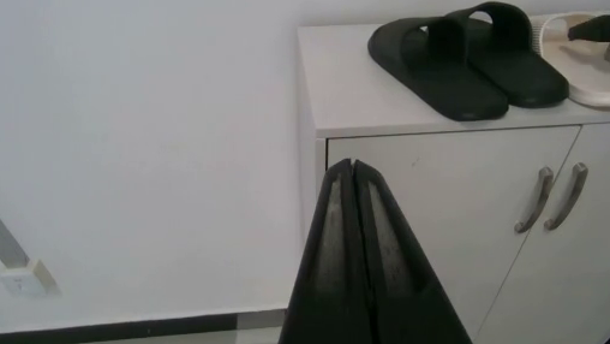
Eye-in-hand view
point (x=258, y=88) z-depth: 47cm
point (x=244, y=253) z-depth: 62cm
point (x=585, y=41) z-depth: 34cm
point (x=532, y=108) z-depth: 27cm
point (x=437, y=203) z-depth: 30cm
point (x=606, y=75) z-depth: 30cm
